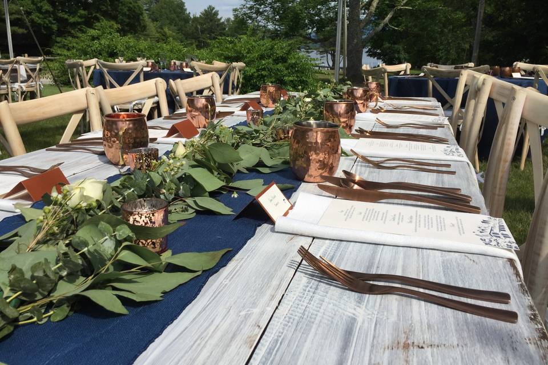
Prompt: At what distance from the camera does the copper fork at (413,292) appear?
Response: 58.3 cm

